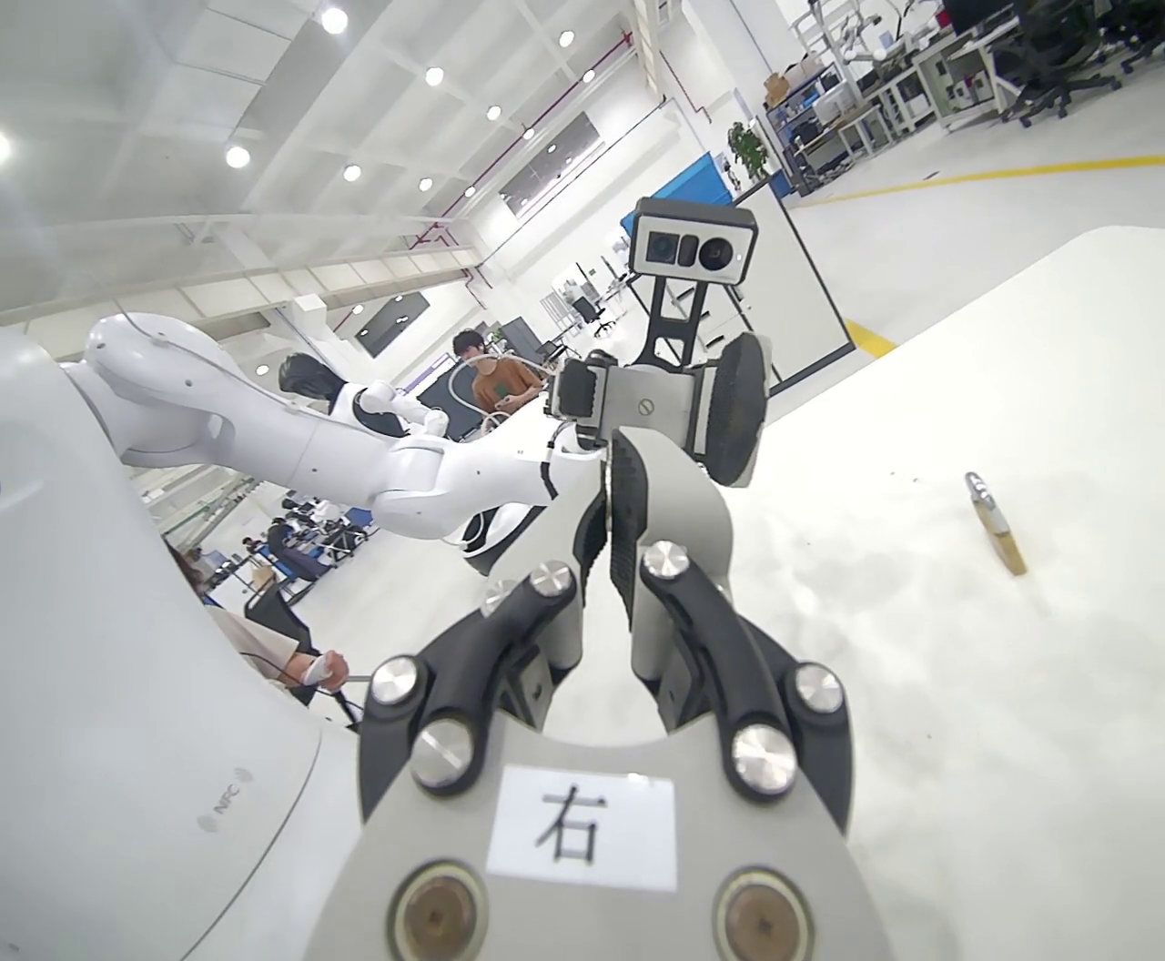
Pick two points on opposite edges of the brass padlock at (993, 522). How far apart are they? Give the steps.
Real size ~ 6.9 cm
Edges: (968, 471), (1020, 575)
Size in pixels = sqrt((1020 - 968)**2 + (575 - 471)**2) = 116 px
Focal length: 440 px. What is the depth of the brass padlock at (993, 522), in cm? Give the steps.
Distance = focal length * real size / size in pixels = 440 * 6.9 / 116 = 26.2 cm
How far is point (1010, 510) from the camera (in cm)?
27.8
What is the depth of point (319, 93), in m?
3.301
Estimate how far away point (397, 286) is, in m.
5.795
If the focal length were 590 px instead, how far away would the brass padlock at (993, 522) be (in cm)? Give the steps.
Distance = focal length * real size / size in pixels = 590 * 6.9 / 116 = 35.1 cm
